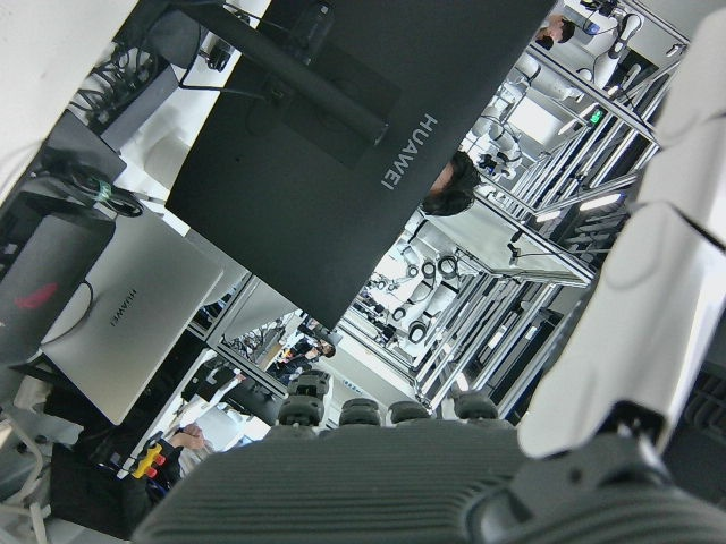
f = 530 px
1. Which sits further from the lens, the spot at (x=396, y=91) or the spot at (x=470, y=502)?
It's the spot at (x=396, y=91).
2. Which sits further from the lens, the spot at (x=329, y=124) or the spot at (x=388, y=449)?
It's the spot at (x=329, y=124).
3. Which sits further from the lens, the spot at (x=152, y=50) or the spot at (x=446, y=448)?
It's the spot at (x=152, y=50).
4. Say the depth of the spot at (x=521, y=35). Give it in centimeters.
Roughly 64.0 cm.
5. Taking depth into account, what's the distance between the spot at (x=329, y=124) and the spot at (x=521, y=35)? Give it in centimeters.
They're about 26.1 cm apart.
6. What's the 3D distance the spot at (x=396, y=91) to the spot at (x=388, y=449)? Give it in centimeters.
I'd say 63.0 cm.
7. I'd like to know the distance between the spot at (x=470, y=502) and the spot at (x=446, y=448). Give it in centimeters.
About 1.6 cm apart.
